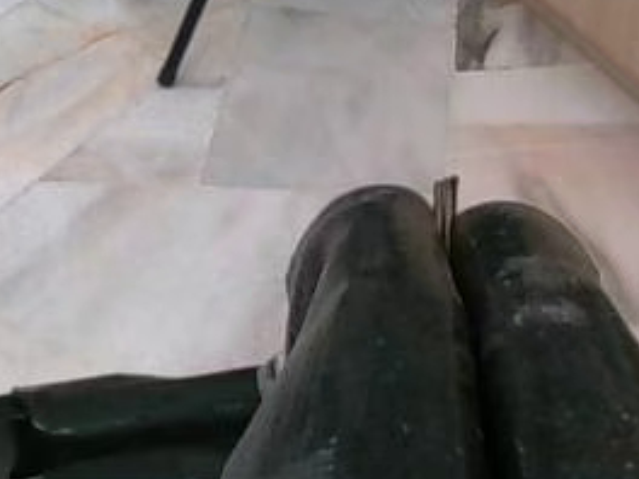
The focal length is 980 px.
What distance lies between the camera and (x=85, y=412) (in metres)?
0.174

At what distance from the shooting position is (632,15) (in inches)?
44.71

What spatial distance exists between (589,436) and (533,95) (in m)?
1.287

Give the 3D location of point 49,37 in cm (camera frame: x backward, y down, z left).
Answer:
(-148.6, -31.0, 41.1)

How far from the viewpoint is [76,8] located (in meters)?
1.527

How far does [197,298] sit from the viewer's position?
3.773 feet

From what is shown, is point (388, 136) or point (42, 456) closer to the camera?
point (42, 456)

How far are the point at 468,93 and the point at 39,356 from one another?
2.117ft

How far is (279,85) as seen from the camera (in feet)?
4.469

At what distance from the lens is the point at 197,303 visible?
1.148 meters

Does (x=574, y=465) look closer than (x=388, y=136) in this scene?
Yes

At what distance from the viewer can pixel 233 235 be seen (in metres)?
1.202

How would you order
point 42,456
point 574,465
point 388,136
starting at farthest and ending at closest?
point 388,136
point 42,456
point 574,465

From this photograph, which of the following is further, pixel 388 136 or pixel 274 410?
pixel 388 136

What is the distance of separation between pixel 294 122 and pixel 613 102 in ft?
1.416

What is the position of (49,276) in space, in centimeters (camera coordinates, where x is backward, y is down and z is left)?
(-119.8, 4.3, 32.6)

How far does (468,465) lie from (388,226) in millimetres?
27

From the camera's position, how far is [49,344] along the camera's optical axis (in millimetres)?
1138

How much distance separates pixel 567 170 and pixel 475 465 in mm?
1198

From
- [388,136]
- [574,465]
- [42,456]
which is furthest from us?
[388,136]

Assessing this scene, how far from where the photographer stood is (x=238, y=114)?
1.333 meters

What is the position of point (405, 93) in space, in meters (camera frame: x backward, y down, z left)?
(-1.327, -0.203, -0.118)
